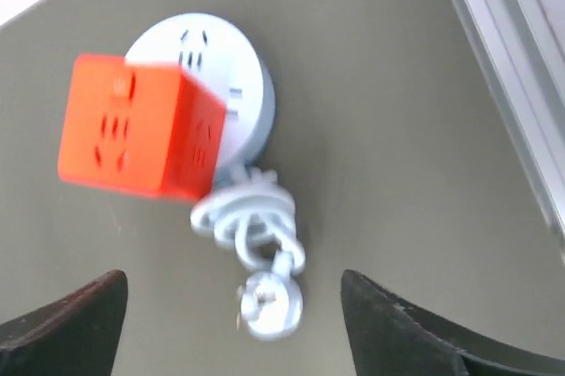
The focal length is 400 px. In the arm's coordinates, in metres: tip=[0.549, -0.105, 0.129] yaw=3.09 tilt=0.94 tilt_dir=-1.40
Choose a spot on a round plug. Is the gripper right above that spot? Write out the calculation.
Round plug: at (270, 304)
Spot straight below the gripper: (278, 263)
Gap right in the picture ~ -0.005 m
Gap up in the picture ~ -0.025 m
Picture right, in the arm's axes = (cos(yaw), sin(yaw)) = (cos(3.09), sin(3.09)) = (-0.999, 0.052)
Picture up, in the arm's axes = (-sin(yaw), cos(yaw)) = (-0.052, -0.999)
Move = gap right * picture right + gap up * picture up = -0.005 * (-0.999, 0.052) + (-0.025) * (-0.052, -0.999) = (0.006, 0.025) m
Target = tip + move = (0.549, -0.105) + (0.006, 0.025) = (0.555, -0.080) m
Distance to move = sqrt(0.006**2 + 0.025**2) = 0.026 m
Lined up (within 0.02 m)? 0.026 >= 0.02, so no
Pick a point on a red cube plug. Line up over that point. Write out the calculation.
Red cube plug: at (138, 128)
Spot straight below the gripper: (278, 263)
Gap right in the picture ~ -0.048 m
Gap up in the picture ~ 0.064 m
Picture right, in the arm's axes = (cos(yaw), sin(yaw)) = (cos(3.09), sin(3.09)) = (-0.999, 0.052)
Picture up, in the arm's axes = (-sin(yaw), cos(yaw)) = (-0.052, -0.999)
Move = gap right * picture right + gap up * picture up = -0.048 * (-0.999, 0.052) + 0.064 * (-0.052, -0.999) = (0.045, -0.066) m
Target = tip + move = (0.549, -0.105) + (0.045, -0.066) = (0.594, -0.171) m
Distance to move = sqrt(0.045**2 + (-0.066)**2) = 0.080 m
Lined up before the move (within 0.02 m)? 0.080 >= 0.02, so no
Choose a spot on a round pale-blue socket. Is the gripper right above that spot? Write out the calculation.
Round pale-blue socket: at (223, 65)
Spot straight below the gripper: (278, 263)
Gap right in the picture ~ -0.027 m
Gap up in the picture ~ 0.112 m
Picture right, in the arm's axes = (cos(yaw), sin(yaw)) = (cos(3.09), sin(3.09)) = (-0.999, 0.052)
Picture up, in the arm's axes = (-sin(yaw), cos(yaw)) = (-0.052, -0.999)
Move = gap right * picture right + gap up * picture up = -0.027 * (-0.999, 0.052) + 0.112 * (-0.052, -0.999) = (0.021, -0.113) m
Target = tip + move = (0.549, -0.105) + (0.021, -0.113) = (0.570, -0.218) m
Distance to move = sqrt(0.021**2 + (-0.113)**2) = 0.115 m
Lined up (within 0.02 m)? 0.115 >= 0.02, so no
